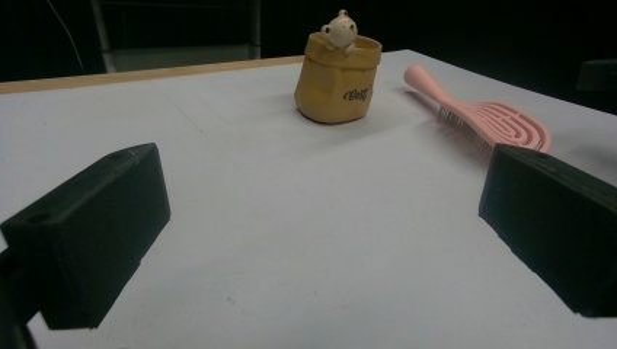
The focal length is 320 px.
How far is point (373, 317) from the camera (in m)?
0.155
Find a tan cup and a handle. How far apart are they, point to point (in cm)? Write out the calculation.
Tan cup: pixel (332, 95), depth ≈ 31.1 cm
Handle: pixel (418, 79), depth ≈ 40.2 cm
Offset across the image ≈ 12.5 cm
Depth offset = 40.2 - 31.1 = 9.1 cm
Straight-line distance = sqrt(offset across the image^2 + depth offset^2) = sqrt(12.5^2 + 9.1^2) = 15.5 cm
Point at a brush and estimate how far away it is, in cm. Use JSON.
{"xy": [489, 122], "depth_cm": 29.8}
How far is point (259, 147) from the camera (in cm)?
27.9
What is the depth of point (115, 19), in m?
1.406
